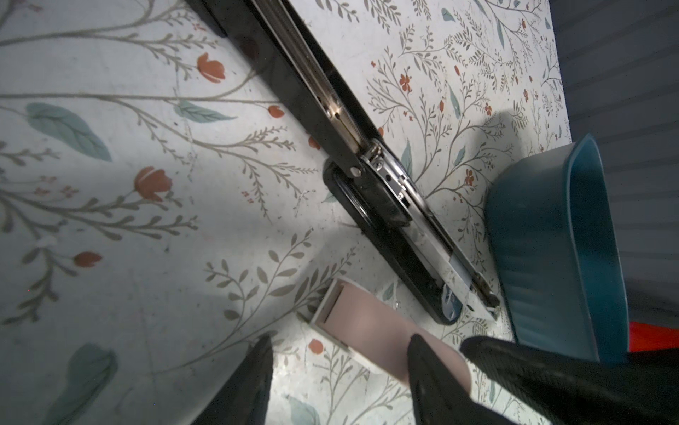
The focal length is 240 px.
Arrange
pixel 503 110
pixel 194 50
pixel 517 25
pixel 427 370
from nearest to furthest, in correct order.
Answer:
pixel 427 370 < pixel 194 50 < pixel 503 110 < pixel 517 25

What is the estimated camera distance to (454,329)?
0.198 m

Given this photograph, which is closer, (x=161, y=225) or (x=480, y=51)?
(x=161, y=225)

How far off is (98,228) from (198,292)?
3.9cm

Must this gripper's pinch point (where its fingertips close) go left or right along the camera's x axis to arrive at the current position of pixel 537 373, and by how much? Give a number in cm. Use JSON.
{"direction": "right", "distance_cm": 7.1}

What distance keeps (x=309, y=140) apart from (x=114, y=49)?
3.24 inches

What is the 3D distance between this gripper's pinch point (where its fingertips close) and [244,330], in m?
0.044

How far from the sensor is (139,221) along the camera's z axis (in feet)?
0.290

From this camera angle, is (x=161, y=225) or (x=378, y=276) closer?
(x=161, y=225)

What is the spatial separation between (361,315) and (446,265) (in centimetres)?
6.8

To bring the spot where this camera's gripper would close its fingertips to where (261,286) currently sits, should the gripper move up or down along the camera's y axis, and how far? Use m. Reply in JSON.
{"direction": "up", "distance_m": 0.018}

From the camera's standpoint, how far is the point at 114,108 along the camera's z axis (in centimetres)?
8.7

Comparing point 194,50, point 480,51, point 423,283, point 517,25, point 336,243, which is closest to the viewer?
point 194,50

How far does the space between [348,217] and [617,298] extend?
380mm

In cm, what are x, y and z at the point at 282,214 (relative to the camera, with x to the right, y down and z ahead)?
(-2.9, 0.1, 12.0)

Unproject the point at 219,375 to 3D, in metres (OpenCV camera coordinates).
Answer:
(-0.051, 0.064, 0.100)

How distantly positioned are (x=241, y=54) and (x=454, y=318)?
213 mm

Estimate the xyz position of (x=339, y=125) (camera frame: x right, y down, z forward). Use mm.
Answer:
(0, -38, 111)

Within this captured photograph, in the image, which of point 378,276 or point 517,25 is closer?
point 378,276

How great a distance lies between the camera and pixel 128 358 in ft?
0.276

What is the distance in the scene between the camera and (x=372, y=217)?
14.3cm

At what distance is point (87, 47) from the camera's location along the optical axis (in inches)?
3.29

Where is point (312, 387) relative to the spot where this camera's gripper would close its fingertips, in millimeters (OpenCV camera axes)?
(-13, 34, 29)

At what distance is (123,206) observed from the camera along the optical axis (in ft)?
0.283

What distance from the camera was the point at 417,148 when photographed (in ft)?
0.610

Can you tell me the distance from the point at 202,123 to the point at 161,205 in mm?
36

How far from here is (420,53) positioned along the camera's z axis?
7.77 inches
